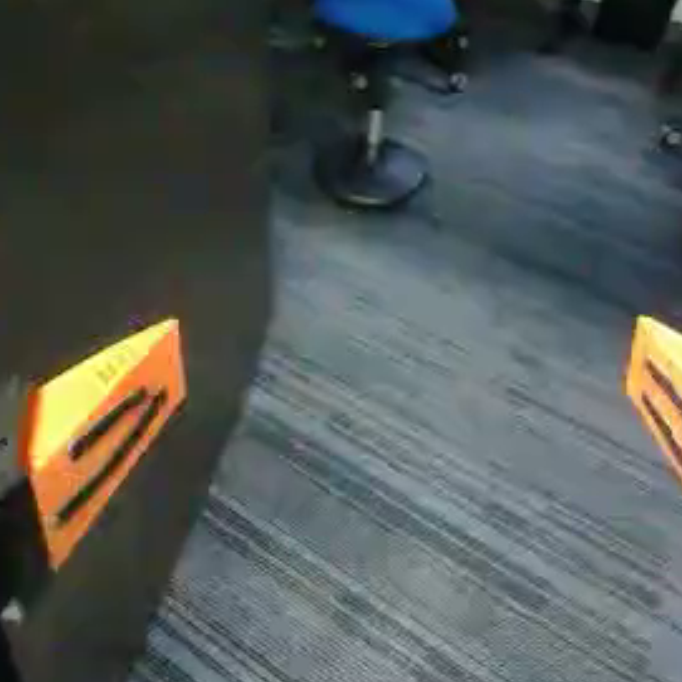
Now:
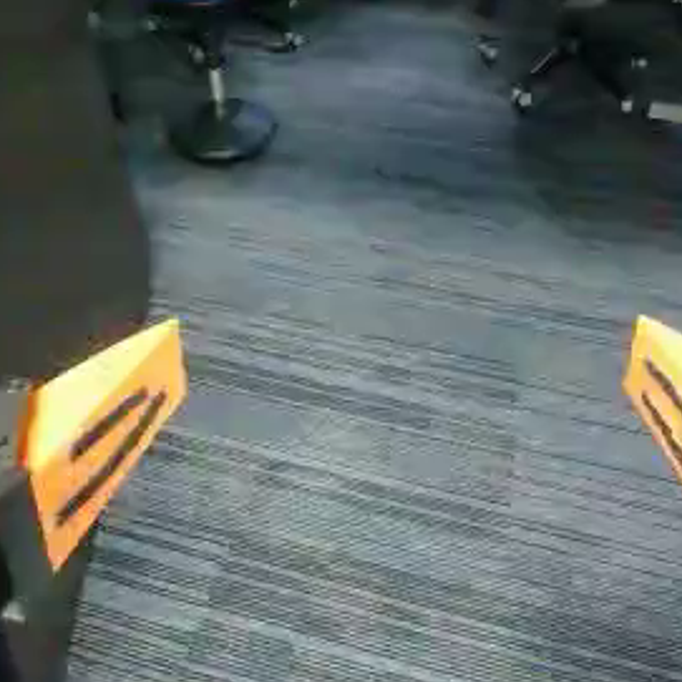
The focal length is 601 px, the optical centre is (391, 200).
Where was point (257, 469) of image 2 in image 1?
[334, 602]
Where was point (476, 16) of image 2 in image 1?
[660, 90]
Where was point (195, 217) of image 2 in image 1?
[321, 264]
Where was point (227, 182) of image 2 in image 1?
[362, 231]
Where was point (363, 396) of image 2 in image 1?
[470, 542]
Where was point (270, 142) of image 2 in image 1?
[416, 195]
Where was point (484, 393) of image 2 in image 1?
[614, 582]
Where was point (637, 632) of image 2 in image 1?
out of view
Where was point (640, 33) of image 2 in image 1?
out of view
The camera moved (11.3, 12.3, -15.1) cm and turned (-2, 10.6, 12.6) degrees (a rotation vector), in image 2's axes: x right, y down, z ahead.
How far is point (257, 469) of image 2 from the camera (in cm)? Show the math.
In image 1: (334, 602)
Lens distortion: small
Corrected for the turn = (334, 602) rotated by (2, -10.6, -12.6) degrees = (310, 595)
Disparity in y = 595 - 469 = 126 px
Pixels from centre = 595 - 200 = 395 px
Depth = (focal length × move down - pixels from centre × move ahead) / disparity = (601 × 12.3 - 395 × (-15.1)) / 126 = (7392.3 - (-5964.5)) / 126 = 13356.8 / 126 = 106.0 cm
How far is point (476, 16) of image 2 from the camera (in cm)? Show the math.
In image 1: (660, 90)
Lens distortion: small
Corrected for the turn = (660, 90) rotated by (2, -10.6, -12.6) degrees = (507, 34)
Disparity in x = 507 - 476 = 31 px
Pixels from centre = 507 - 391 = 116 px
Depth = (focal length × move right - pixels from centre × move ahead) / disparity = (601 × 11.3 - 116 × (-15.1)) / 31 = (6791.3 - (-1751.6)) / 31 = 8542.9 / 31 = 275.6 cm
